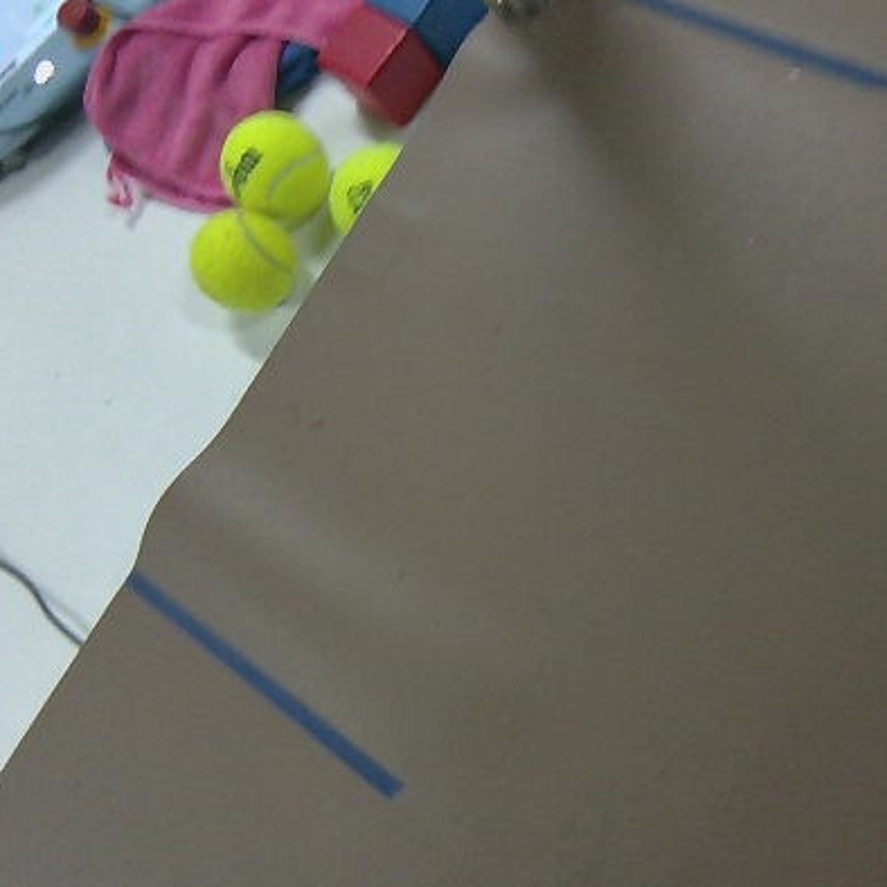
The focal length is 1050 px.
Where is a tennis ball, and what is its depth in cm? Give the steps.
Location: (275, 165)
Edge pixels: (234, 127), (315, 208)
Size in the image = sqrt((315 - 234)^2 + (208 - 127)^2) = 115 px
Real size: about 6.8 cm
Depth = focal length * real size / size in the image = 1050 * 6.8 / 115 = 62.1 cm
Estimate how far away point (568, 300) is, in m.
0.498
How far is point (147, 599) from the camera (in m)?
0.532
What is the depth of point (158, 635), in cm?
52.5
